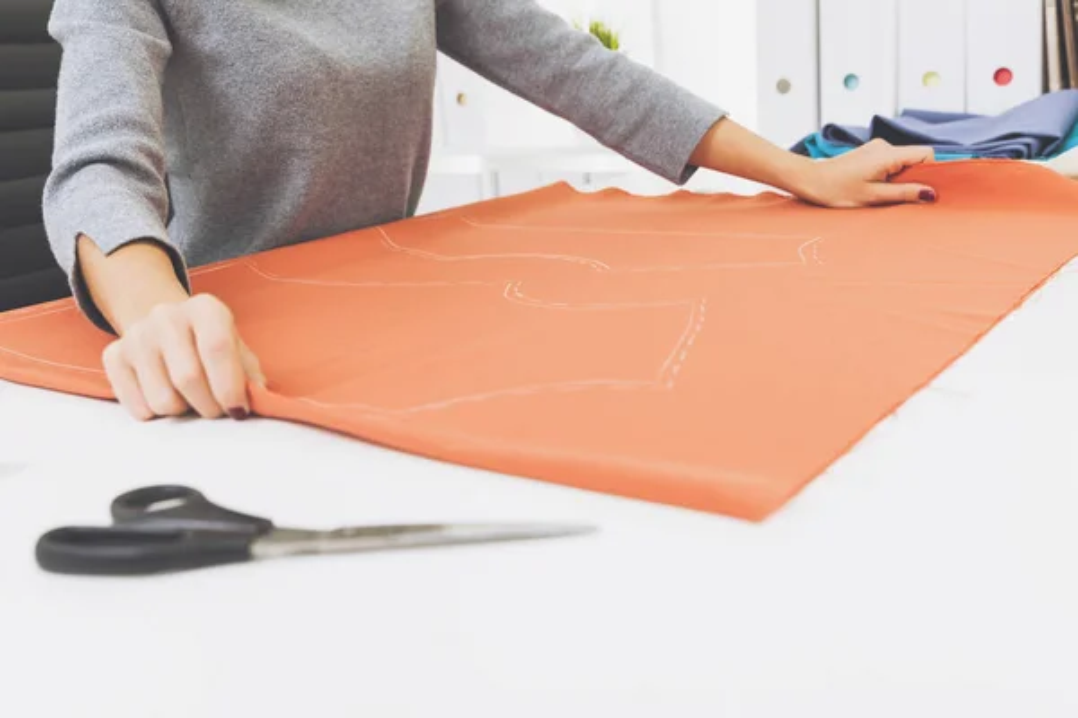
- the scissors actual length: 9.2 in
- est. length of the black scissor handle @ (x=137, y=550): 3.6 in
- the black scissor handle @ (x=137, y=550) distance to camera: 27.0 in
